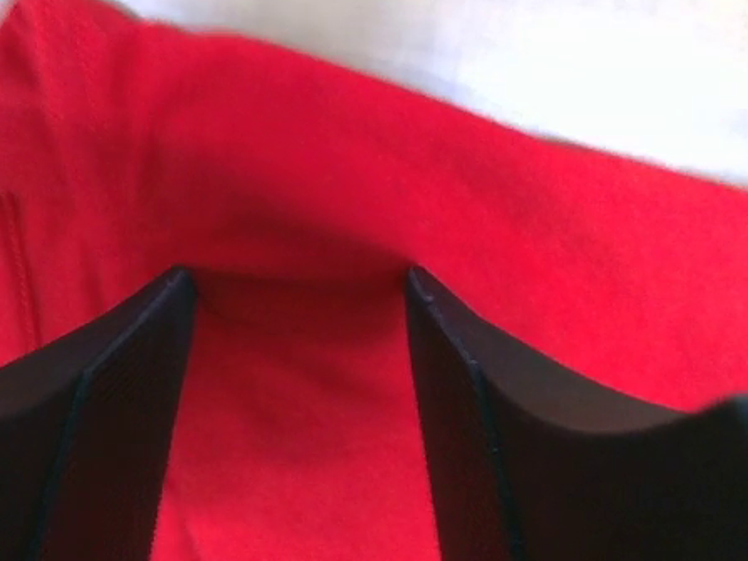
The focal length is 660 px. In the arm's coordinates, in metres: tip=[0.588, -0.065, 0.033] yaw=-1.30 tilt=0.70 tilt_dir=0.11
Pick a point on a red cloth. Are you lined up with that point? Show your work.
Red cloth: at (107, 148)
Going straight down, the gripper lands at: (293, 277)
Gap right in the image ≈ -0.039 m
Gap up in the image ≈ 0.031 m
Image right, in the arm's axes = (cos(yaw), sin(yaw)) = (cos(-1.30), sin(-1.30)) = (0.267, -0.964)
Image up, in the arm's axes = (-sin(yaw), cos(yaw)) = (0.964, 0.267)
Move = gap right × image right + gap up × image up = -0.039 × (0.267, -0.964) + 0.031 × (0.964, 0.267) = (0.019, 0.046) m
New position = tip + move = (0.588, -0.065) + (0.019, 0.046) = (0.607, -0.019) m
Distance to move = √(0.019² + 0.046²) = 0.050 m
Lined up (within 0.02 m)? 0.050 ≥ 0.02, so no
